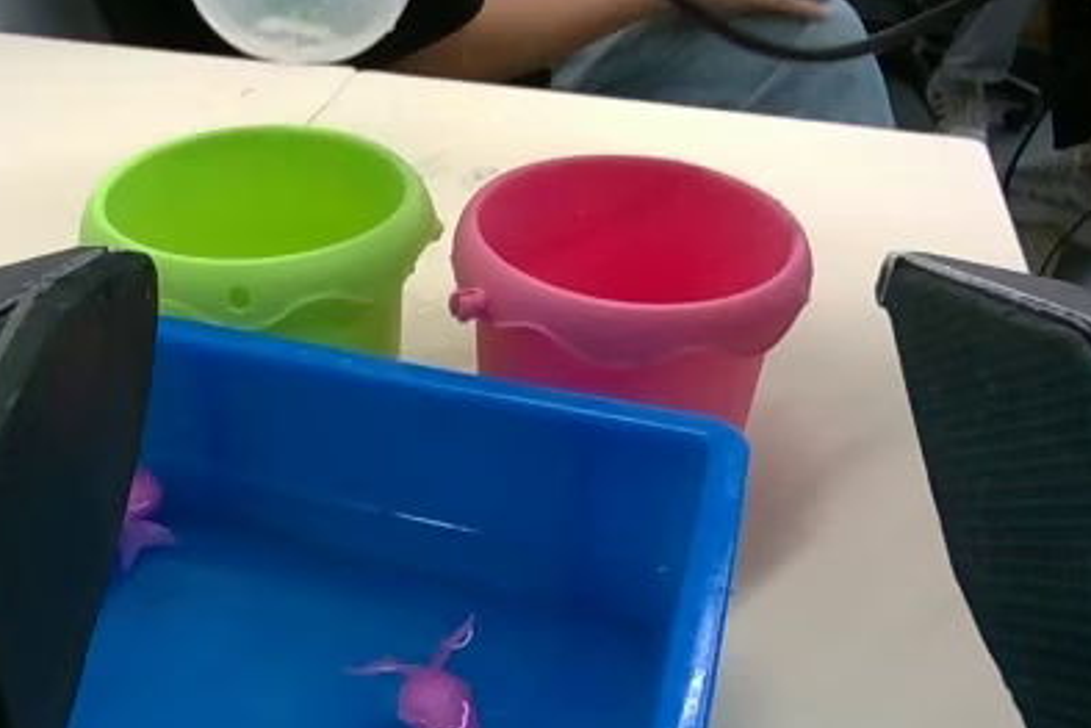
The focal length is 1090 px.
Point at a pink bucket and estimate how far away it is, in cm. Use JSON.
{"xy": [624, 261], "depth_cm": 37.9}
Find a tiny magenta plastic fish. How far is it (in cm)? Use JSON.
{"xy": [436, 704], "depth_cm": 26.3}
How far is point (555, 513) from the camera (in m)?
0.297
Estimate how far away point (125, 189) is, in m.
0.370
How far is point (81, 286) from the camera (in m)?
0.078
